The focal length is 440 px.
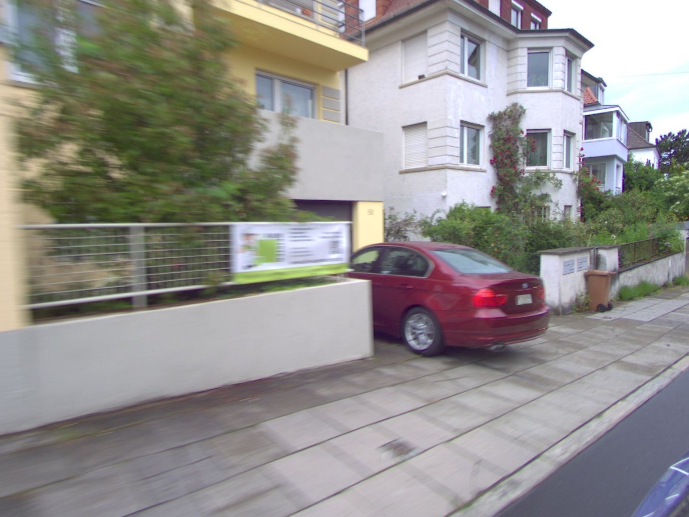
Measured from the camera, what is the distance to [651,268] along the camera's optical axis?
14.3 metres

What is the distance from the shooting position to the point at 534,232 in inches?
506

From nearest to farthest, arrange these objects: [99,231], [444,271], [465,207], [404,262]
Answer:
[99,231]
[444,271]
[404,262]
[465,207]

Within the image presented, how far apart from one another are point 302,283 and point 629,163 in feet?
125

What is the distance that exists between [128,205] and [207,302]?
1.14 m

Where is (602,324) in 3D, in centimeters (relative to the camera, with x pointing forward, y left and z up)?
(842, -489, -120)

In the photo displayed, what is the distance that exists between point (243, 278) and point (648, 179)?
1531 inches

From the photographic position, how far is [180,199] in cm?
399

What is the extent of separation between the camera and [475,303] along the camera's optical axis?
5081 mm

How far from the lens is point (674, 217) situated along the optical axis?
61.3 feet

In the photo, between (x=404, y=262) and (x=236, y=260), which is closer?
(x=236, y=260)

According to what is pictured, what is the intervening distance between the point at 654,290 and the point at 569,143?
7822 mm

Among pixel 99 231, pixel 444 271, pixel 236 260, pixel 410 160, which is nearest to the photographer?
pixel 99 231

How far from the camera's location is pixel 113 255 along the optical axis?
153 inches

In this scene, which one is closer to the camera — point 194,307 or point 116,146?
point 194,307

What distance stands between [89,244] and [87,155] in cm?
102

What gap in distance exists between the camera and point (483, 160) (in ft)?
54.6

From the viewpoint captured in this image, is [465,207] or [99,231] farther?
[465,207]

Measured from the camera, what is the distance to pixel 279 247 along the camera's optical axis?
15.3 feet

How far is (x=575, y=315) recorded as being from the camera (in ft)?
31.0

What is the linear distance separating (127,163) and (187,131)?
0.72 metres

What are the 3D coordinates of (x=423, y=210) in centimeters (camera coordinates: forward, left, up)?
(1574, -284, 166)

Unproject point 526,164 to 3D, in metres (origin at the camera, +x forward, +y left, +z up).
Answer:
(17.41, -7.18, 3.59)
